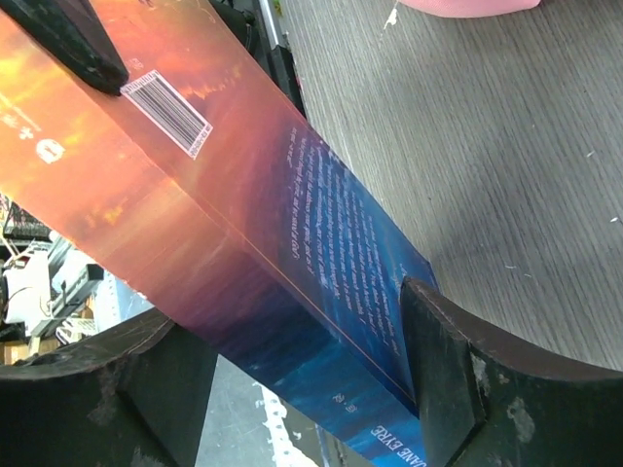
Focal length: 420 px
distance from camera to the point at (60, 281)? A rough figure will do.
Roughly 34in from the viewpoint.

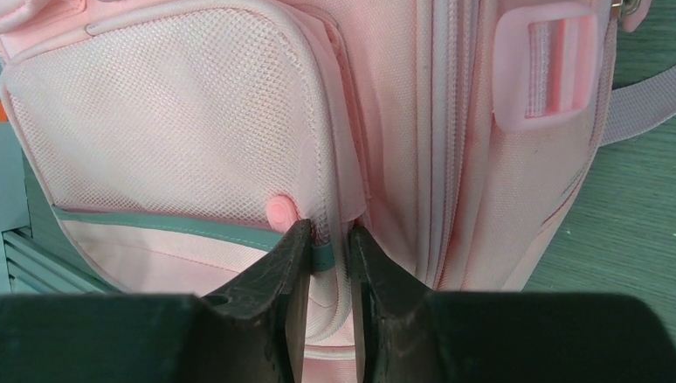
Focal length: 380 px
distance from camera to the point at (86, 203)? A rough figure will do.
Roughly 9in from the viewpoint.

